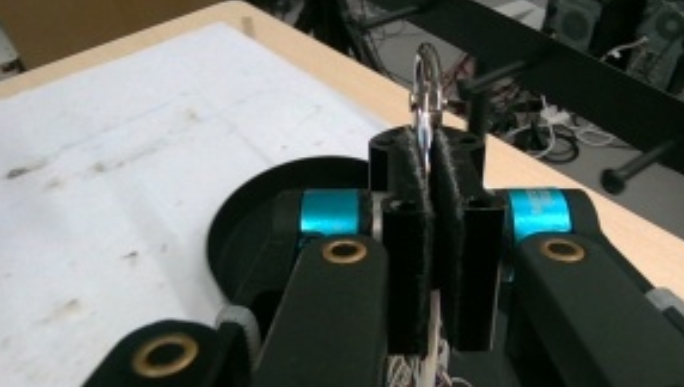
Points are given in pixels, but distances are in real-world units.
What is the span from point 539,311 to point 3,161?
538 millimetres

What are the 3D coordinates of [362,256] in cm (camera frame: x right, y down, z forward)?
(0.3, 0.9, 7.4)

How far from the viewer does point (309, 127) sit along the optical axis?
49.3 centimetres

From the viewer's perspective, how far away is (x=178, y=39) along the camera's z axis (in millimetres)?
643

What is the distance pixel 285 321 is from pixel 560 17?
157.9 cm

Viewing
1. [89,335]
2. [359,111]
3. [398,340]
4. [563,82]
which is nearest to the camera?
[398,340]

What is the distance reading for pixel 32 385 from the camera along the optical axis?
1.060ft

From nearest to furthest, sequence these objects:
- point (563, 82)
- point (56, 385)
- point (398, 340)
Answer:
point (398, 340)
point (563, 82)
point (56, 385)

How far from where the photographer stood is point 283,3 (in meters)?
2.095

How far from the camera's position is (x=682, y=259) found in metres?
0.365

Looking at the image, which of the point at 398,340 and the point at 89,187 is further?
the point at 89,187

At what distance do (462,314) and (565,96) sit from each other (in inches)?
5.85

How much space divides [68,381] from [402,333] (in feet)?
1.009

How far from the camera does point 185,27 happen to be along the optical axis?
70.3 cm

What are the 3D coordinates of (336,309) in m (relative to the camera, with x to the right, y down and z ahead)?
(-0.001, 0.014, 0.063)

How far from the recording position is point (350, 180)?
1.368ft

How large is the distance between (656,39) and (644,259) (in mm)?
1342

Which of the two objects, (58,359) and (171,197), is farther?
(171,197)

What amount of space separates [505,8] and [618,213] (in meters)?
1.531

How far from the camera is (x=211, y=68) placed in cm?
58.7

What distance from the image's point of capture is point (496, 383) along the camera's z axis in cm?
29.5

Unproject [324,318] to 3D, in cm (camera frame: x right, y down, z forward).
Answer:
(-0.2, 1.5, 6.1)
